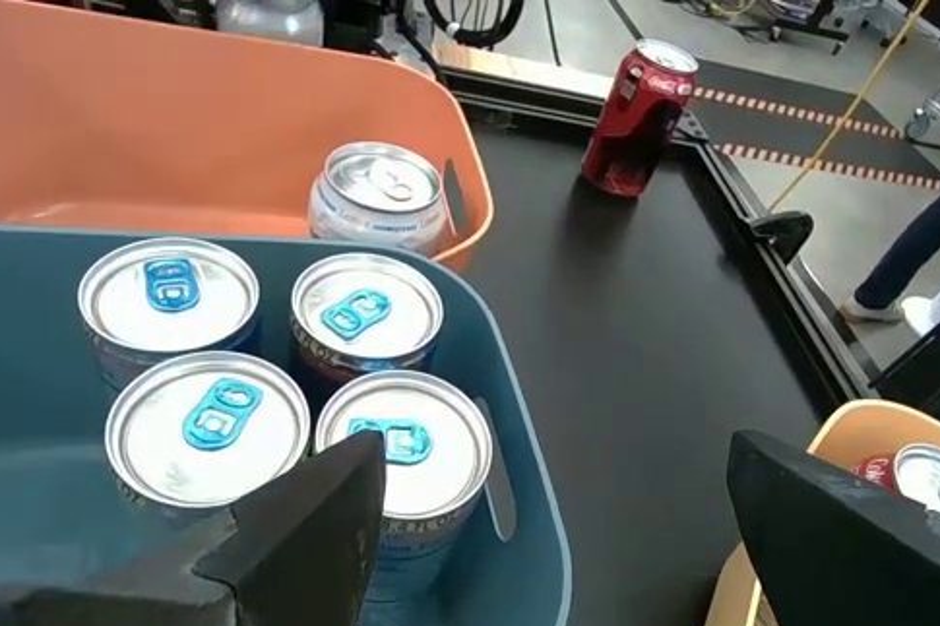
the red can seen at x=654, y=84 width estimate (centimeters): 5.8
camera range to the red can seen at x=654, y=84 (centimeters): 48.8
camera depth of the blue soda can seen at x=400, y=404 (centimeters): 19.4
